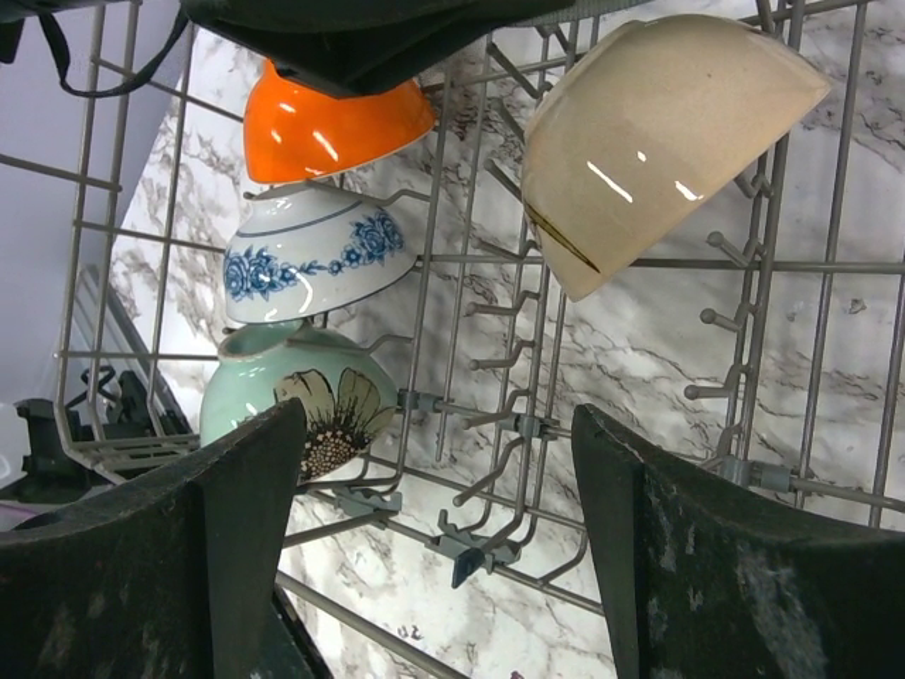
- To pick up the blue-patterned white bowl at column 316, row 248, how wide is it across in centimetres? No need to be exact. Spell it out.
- Seven centimetres
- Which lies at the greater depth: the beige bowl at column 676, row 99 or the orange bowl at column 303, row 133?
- The orange bowl
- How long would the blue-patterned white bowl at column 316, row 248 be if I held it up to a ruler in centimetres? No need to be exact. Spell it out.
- Ten centimetres
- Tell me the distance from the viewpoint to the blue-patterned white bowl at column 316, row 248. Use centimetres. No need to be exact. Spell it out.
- Twenty-nine centimetres
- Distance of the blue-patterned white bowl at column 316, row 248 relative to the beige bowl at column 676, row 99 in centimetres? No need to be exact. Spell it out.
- Nineteen centimetres
